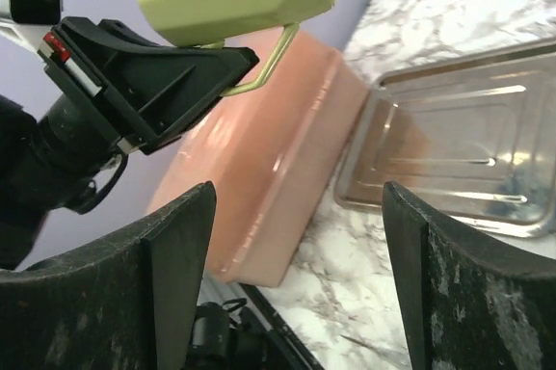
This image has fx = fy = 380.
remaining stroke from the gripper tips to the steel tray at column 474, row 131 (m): 0.25
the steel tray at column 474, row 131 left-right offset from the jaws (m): right: 0.22
